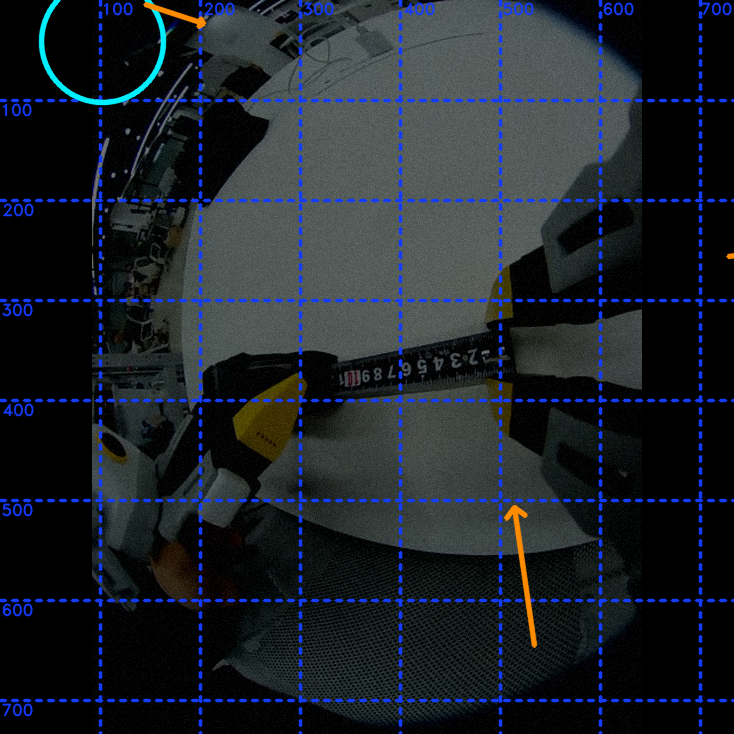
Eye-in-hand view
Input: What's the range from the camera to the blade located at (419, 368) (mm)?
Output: 133
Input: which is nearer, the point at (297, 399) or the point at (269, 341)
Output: point at (297, 399)
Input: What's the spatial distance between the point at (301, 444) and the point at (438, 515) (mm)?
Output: 135
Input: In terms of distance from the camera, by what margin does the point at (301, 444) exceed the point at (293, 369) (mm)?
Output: 61
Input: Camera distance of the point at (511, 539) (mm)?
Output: 114
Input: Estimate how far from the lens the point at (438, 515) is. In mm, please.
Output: 143
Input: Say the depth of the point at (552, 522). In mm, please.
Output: 101
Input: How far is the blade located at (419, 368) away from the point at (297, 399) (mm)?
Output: 70
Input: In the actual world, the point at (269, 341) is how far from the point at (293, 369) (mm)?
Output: 98
